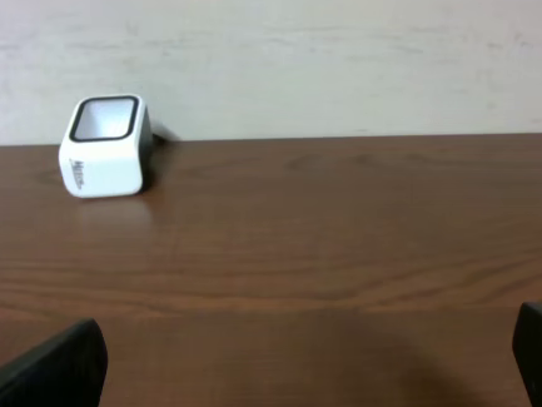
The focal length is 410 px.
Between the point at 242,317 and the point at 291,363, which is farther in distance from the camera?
the point at 242,317

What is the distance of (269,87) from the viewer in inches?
22.67

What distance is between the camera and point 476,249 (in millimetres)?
368

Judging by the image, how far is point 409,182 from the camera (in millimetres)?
483

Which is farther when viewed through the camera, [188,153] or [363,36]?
[188,153]

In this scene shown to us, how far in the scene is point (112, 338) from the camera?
31.1 cm

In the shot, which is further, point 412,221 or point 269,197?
point 269,197

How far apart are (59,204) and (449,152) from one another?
0.499 m

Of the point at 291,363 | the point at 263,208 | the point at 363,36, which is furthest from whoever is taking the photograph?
the point at 363,36

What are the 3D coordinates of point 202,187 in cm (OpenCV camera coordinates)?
(-8.2, -2.0, 49.9)

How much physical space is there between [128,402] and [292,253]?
180mm

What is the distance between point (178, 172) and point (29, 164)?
0.216m

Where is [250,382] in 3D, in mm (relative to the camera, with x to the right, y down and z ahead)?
(-13, 118, 271)

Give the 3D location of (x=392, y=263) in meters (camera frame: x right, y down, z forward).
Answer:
(0.110, 0.054, 0.360)

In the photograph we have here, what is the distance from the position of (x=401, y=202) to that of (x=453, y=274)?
0.122 meters

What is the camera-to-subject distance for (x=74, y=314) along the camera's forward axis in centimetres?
33.5

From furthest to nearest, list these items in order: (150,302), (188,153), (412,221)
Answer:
(188,153) > (412,221) > (150,302)

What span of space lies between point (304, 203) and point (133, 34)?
32.9 cm

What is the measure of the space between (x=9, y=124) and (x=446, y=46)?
2.098ft

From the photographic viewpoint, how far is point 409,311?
12.28 inches

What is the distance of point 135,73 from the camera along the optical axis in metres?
0.576

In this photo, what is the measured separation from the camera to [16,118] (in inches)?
24.39

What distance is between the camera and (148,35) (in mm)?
550
